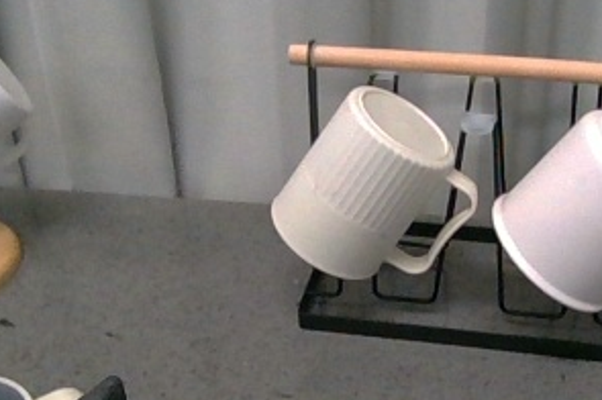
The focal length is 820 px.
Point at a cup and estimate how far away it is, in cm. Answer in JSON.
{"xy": [376, 164], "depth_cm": 47.1}
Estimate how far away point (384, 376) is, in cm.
51.8
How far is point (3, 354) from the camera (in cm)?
53.8
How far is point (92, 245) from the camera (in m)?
0.65
